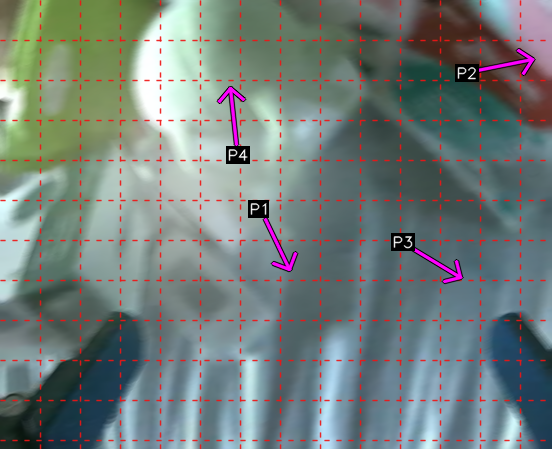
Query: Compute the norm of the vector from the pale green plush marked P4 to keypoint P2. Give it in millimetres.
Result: Just about 142 millimetres.
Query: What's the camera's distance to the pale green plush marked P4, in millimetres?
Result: 131 millimetres from the camera.
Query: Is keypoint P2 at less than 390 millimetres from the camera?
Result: Yes
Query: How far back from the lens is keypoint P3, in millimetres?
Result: Approximately 176 millimetres.
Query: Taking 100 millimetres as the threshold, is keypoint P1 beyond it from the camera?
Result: Yes
